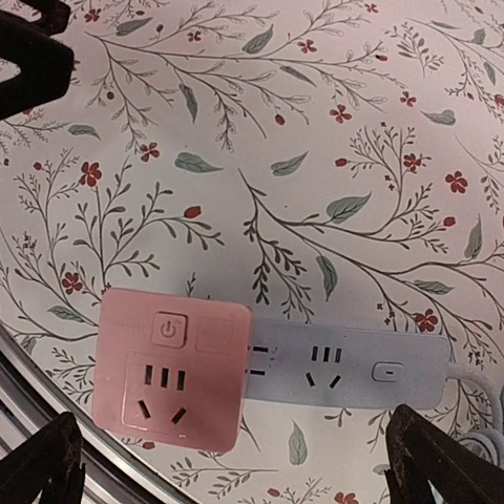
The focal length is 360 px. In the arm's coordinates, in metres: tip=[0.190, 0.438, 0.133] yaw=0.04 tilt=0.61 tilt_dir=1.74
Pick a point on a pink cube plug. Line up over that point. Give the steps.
Pink cube plug: pixel (170, 368)
Going straight down, the gripper lands at: (240, 408)
Gap right in the picture ≈ -0.025 m
Gap up in the picture ≈ 0.015 m
Picture right, in the arm's axes = (cos(yaw), sin(yaw)) = (cos(0.04), sin(0.04)) = (0.999, 0.040)
Picture up, in the arm's axes = (-sin(yaw), cos(yaw)) = (-0.040, 0.999)
Move = gap right × picture right + gap up × picture up = -0.025 × (0.999, 0.040) + 0.015 × (-0.040, 0.999) = (-0.026, 0.014) m
Target = tip + move = (0.190, 0.438) + (-0.026, 0.014) = (0.164, 0.452) m
Length of the move = √((-0.026)² + 0.014²) = 0.030 m
Lined up already (within 0.02 m)? 0.030 ≥ 0.02, so no
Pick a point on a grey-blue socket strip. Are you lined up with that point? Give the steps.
Grey-blue socket strip: pixel (342, 368)
Going straight down, the gripper lands at: (240, 408)
Gap right in the picture ≈ 0.050 m
Gap up in the picture ≈ 0.004 m
Picture right, in the arm's axes = (cos(yaw), sin(yaw)) = (cos(0.04), sin(0.04)) = (0.999, 0.040)
Picture up, in the arm's axes = (-sin(yaw), cos(yaw)) = (-0.040, 0.999)
Move = gap right × picture right + gap up × picture up = 0.050 × (0.999, 0.040) + 0.004 × (-0.040, 0.999) = (0.050, 0.006) m
Target = tip + move = (0.190, 0.438) + (0.050, 0.006) = (0.240, 0.444) m
Length of the move = √(0.050² + 0.006²) = 0.050 m
Lined up (within 0.02 m)? 0.050 ≥ 0.02, so no
